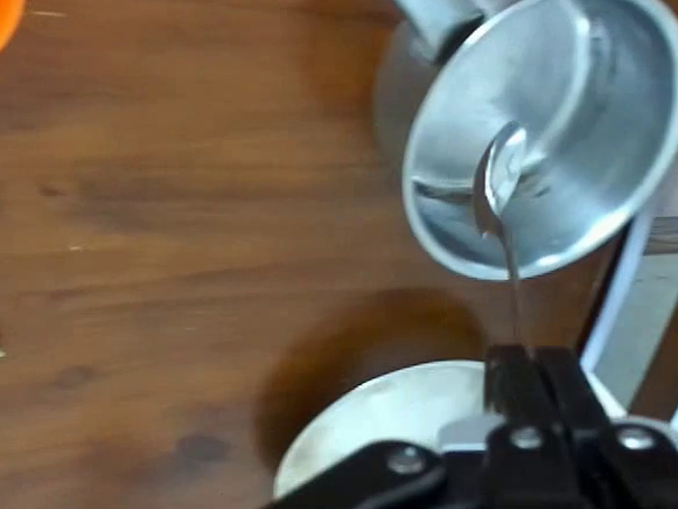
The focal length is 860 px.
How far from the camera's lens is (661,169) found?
437 mm

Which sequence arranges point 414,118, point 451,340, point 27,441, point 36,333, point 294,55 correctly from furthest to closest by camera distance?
point 451,340 → point 27,441 → point 36,333 → point 294,55 → point 414,118

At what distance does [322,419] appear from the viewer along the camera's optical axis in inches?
20.82

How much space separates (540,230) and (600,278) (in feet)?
0.49

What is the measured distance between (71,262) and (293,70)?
15.0 cm

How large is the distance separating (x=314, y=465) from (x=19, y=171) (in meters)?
0.26

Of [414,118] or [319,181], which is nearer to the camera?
[414,118]

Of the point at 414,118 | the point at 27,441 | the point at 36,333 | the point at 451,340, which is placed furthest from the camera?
the point at 451,340

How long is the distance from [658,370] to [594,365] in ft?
0.16

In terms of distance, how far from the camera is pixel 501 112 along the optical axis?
1.568 feet

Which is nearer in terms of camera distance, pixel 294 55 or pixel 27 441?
pixel 294 55

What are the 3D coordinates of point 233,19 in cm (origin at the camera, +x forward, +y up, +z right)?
(40.6, 10.8, -4.8)

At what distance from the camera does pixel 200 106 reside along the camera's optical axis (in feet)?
1.39

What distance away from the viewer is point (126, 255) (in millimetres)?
456

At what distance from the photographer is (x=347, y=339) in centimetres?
54.5

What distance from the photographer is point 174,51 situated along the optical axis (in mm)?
405

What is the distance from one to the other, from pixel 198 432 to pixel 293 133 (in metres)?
0.21

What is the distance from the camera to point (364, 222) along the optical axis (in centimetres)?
49.6

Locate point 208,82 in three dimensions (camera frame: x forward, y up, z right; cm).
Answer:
(41.8, 8.2, -6.2)

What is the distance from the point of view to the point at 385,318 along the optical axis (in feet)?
1.79

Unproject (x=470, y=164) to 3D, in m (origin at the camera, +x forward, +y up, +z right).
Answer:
(0.490, 0.051, 0.076)

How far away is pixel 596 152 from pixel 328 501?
40.2 centimetres

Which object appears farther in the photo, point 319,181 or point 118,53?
point 319,181
